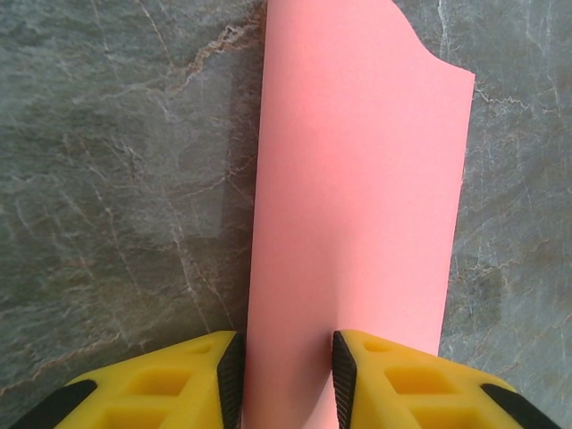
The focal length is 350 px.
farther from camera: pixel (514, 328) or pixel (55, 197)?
pixel (514, 328)
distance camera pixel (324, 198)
9.1 centimetres
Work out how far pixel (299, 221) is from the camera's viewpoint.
8.7 centimetres
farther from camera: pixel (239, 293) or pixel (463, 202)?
pixel (463, 202)
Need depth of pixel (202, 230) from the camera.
8.5 centimetres
